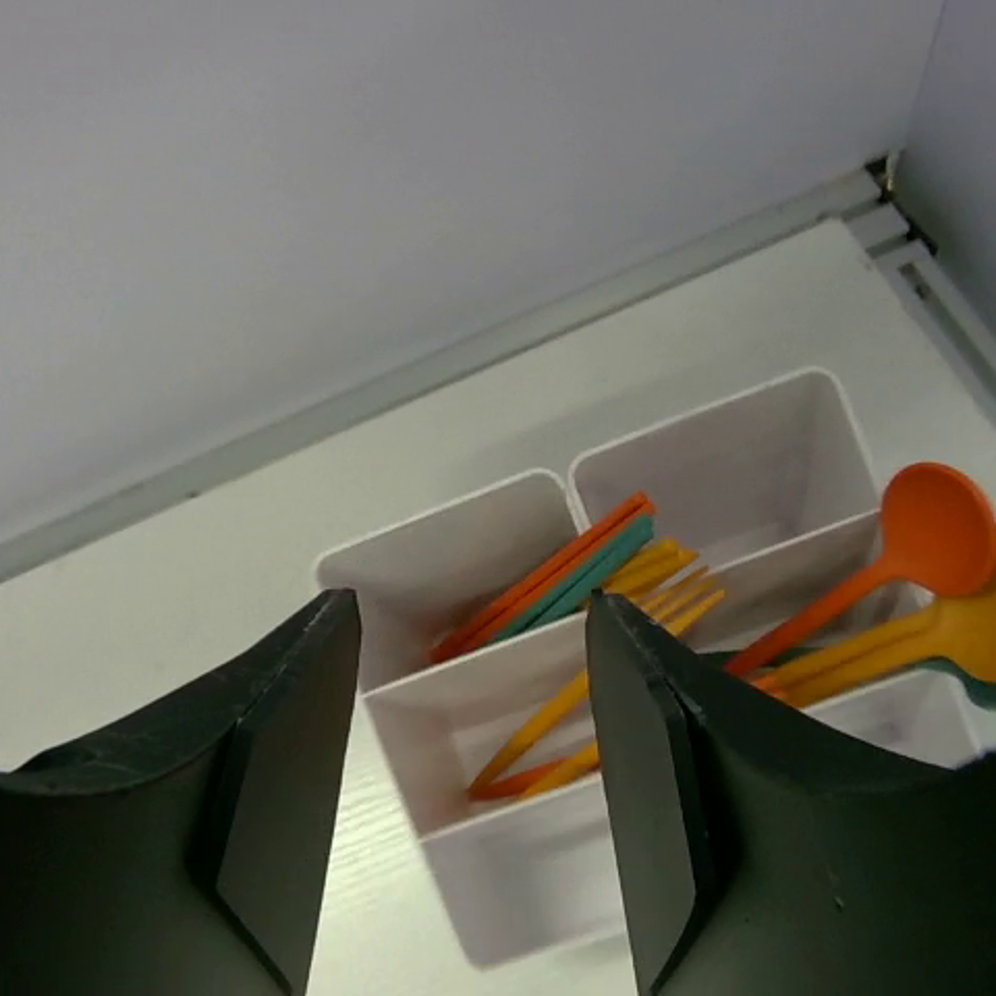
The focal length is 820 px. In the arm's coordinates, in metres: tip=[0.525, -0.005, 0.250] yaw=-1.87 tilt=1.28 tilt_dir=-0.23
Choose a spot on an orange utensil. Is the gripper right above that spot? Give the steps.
Orange utensil: pixel (938, 523)
Where the gripper would land: (606, 758)
Offset right in the image ≈ 0.118 m
Offset up in the image ≈ 0.050 m
Image right, in the arm's axes = (cos(yaw), sin(yaw)) = (cos(-1.87), sin(-1.87)) = (-0.295, -0.956)
Image up, in the arm's axes = (-sin(yaw), cos(yaw)) = (0.956, -0.295)
Move = offset right · image right + offset up · image up = 0.118 · (-0.295, -0.956) + 0.050 · (0.956, -0.295) = (0.013, -0.128) m
New position = tip + move = (0.525, -0.005) + (0.013, -0.128) = (0.538, -0.133) m
Length of the move = √(0.013² + (-0.128)²) = 0.129 m
Lined up (within 0.02 m)? 0.129 ≥ 0.02, so no
